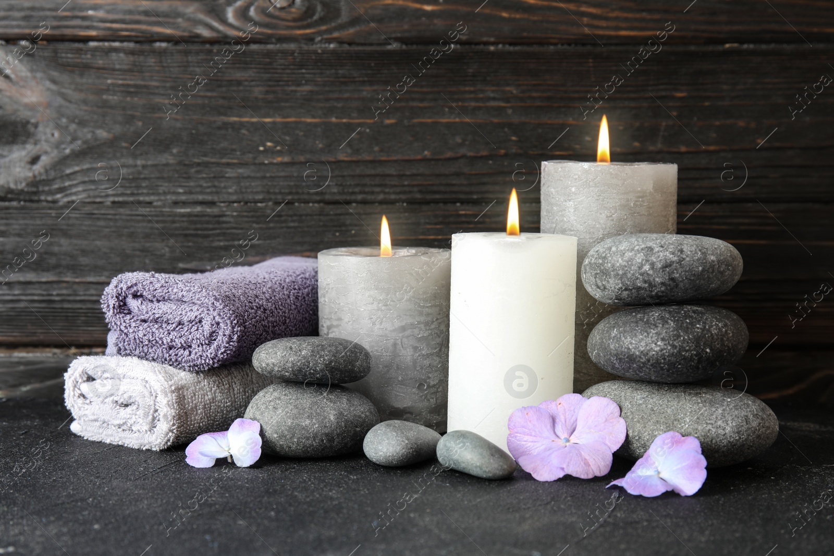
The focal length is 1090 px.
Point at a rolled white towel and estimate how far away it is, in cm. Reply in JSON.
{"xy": [155, 399], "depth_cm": 61.0}
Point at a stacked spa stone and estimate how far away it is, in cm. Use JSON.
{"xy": [674, 345], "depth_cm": 56.7}
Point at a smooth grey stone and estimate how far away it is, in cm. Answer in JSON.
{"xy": [692, 417], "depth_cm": 57.1}
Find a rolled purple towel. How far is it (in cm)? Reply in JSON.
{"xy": [210, 312], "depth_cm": 61.9}
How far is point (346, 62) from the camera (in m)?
0.760
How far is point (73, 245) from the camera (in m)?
0.790
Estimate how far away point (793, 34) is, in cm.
74.3
